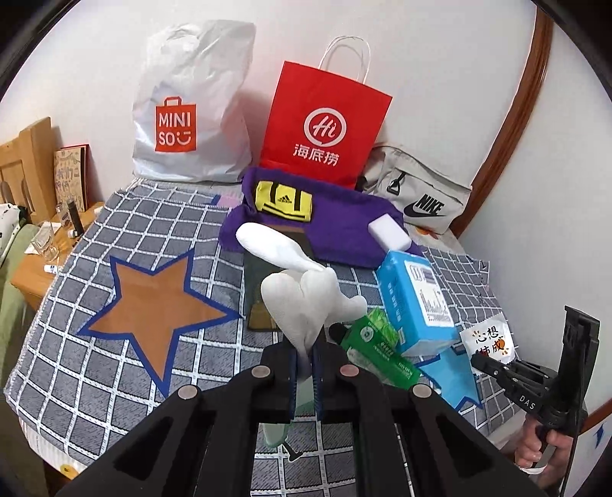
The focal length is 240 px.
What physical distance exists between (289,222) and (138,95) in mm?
395

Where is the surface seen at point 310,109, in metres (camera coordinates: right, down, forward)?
(0.015, -0.303, 0.382)

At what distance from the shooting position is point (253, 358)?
23.4cm

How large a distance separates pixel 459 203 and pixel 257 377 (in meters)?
0.700

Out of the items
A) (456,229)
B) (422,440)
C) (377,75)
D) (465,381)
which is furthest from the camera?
(456,229)

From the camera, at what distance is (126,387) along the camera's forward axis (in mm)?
162

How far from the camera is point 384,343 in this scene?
243mm

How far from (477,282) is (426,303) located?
35.7cm

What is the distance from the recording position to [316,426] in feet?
0.658

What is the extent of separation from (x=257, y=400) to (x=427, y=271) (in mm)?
351

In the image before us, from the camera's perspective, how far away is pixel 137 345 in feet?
0.643

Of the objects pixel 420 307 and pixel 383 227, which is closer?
pixel 420 307

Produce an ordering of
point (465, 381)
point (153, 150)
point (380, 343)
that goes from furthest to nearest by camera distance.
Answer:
point (153, 150) → point (465, 381) → point (380, 343)

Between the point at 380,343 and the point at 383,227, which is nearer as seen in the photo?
the point at 380,343

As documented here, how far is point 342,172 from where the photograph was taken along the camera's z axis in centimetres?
48.7

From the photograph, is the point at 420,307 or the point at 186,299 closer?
the point at 186,299

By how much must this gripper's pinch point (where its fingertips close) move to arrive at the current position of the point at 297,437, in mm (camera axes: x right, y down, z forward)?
(-4, 135, 56)

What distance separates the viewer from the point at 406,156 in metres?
0.473

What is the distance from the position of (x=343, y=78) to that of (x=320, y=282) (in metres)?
0.432

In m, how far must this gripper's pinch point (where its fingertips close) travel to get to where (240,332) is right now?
0.142

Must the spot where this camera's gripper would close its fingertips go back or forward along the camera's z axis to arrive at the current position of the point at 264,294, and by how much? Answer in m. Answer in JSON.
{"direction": "back", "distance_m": 0.027}

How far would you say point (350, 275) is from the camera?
1.203ft

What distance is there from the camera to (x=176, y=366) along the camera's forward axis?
0.199 metres

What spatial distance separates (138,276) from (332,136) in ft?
1.396

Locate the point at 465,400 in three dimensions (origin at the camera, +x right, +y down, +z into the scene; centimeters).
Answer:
(24.8, 20.4, 24.9)

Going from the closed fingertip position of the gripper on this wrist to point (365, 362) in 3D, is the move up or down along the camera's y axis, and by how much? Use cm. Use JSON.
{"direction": "down", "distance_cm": 6.9}

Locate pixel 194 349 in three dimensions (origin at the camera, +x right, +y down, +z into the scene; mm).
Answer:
(-114, 88, 219)
